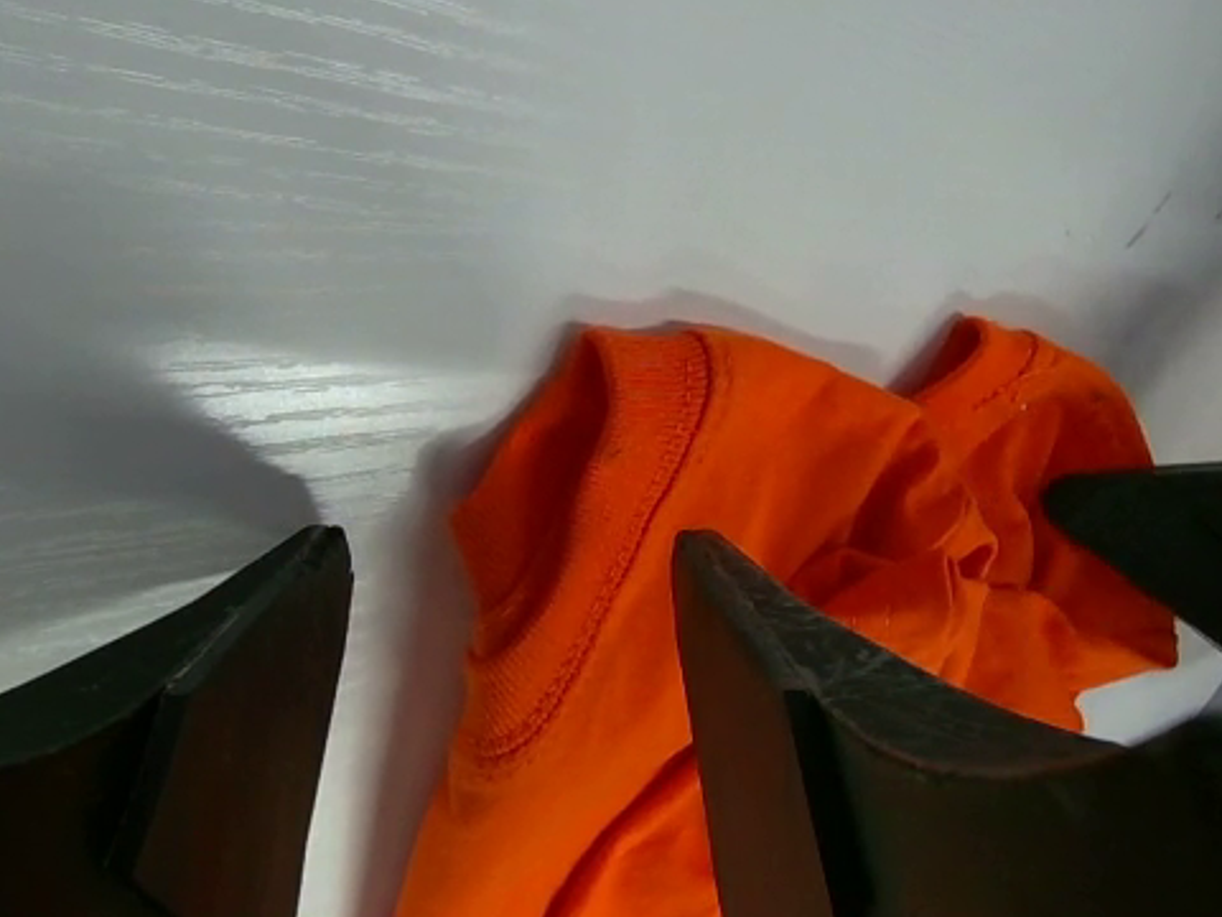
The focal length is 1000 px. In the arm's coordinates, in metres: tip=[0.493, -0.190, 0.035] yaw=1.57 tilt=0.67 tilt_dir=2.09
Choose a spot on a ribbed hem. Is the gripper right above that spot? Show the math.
Ribbed hem: pixel (548, 576)
Where the gripper would land: (462, 502)
Offset right in the image: about 0.010 m
Offset up in the image: about -0.013 m
Image right, in the arm's axes = (cos(yaw), sin(yaw)) = (cos(1.57), sin(1.57)) = (0.001, 1.000)
Image up, in the arm's axes = (-sin(yaw), cos(yaw)) = (-1.000, 0.001)
Move = offset right * image right + offset up * image up = 0.010 * (0.001, 1.000) + (-0.013) * (-1.000, 0.001) = (0.013, 0.010) m
New position = tip + move = (0.493, -0.190) + (0.013, 0.010) = (0.506, -0.180) m
Length of the move = sqrt(0.013^2 + 0.010^2) = 0.016 m
Lined up (within 0.02 m)? 0.016 < 0.02, so yes
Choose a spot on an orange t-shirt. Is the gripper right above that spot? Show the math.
Orange t-shirt: pixel (558, 913)
Where the gripper would land: (462, 502)
Offset right in the image: about 0.019 m
Offset up in the image: about -0.133 m
Image right, in the arm's axes = (cos(yaw), sin(yaw)) = (cos(1.57), sin(1.57)) = (0.001, 1.000)
Image up, in the arm's axes = (-sin(yaw), cos(yaw)) = (-1.000, 0.001)
Move = offset right * image right + offset up * image up = 0.019 * (0.001, 1.000) + (-0.133) * (-1.000, 0.001) = (0.133, 0.019) m
New position = tip + move = (0.493, -0.190) + (0.133, 0.019) = (0.626, -0.171) m
Length of the move = sqrt(0.133^2 + 0.019^2) = 0.134 m
Lined up (within 0.02 m)? 0.134 >= 0.02, so no
